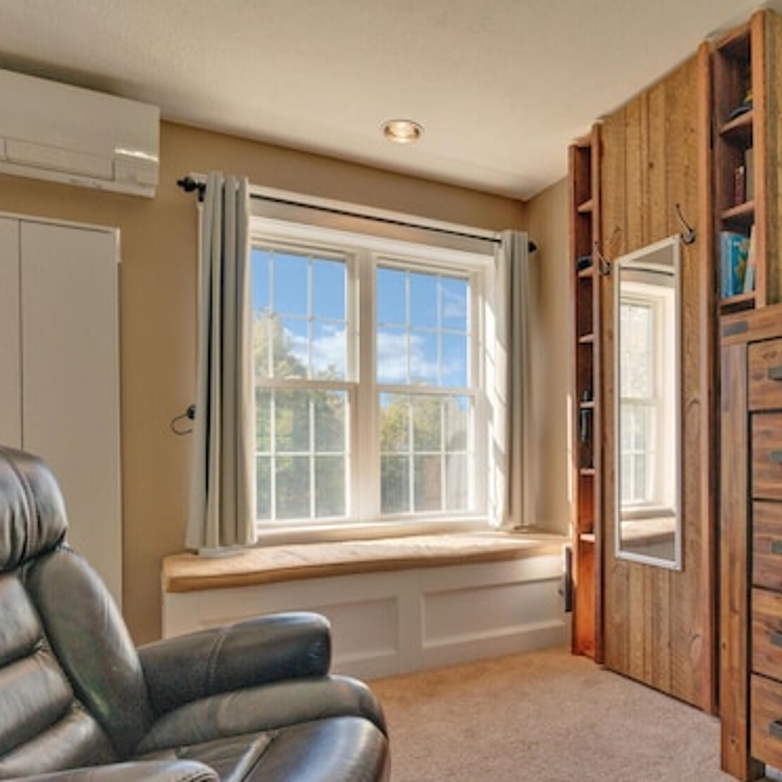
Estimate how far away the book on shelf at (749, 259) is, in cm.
224.4
